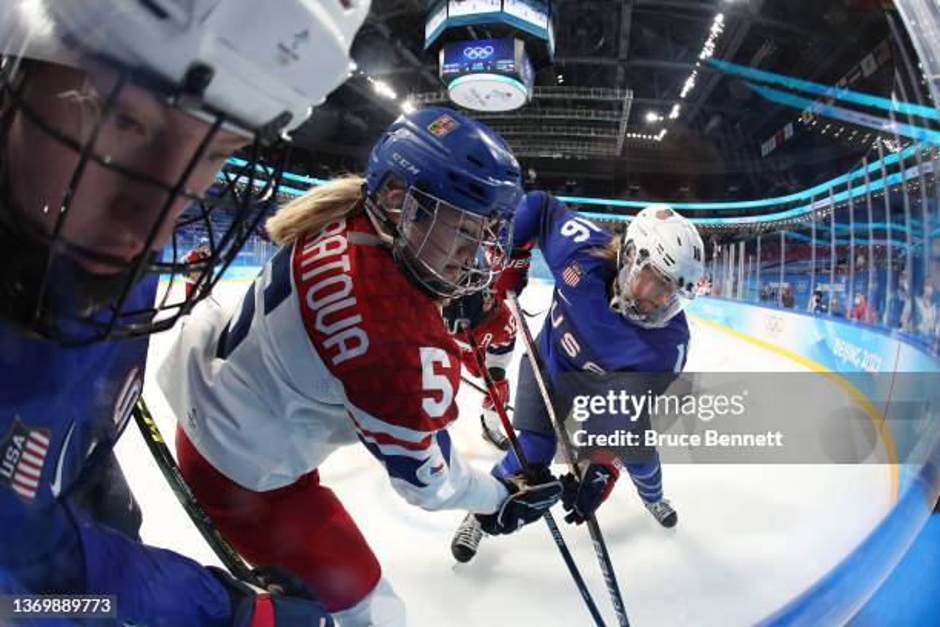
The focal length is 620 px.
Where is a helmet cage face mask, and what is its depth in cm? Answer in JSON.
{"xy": [449, 245], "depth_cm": 97.2}
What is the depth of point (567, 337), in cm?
187.9
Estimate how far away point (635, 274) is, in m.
1.576
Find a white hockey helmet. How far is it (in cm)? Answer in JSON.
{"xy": [658, 266], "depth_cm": 151.6}
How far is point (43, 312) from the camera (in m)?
0.523
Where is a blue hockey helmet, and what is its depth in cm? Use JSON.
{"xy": [444, 199], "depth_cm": 96.5}
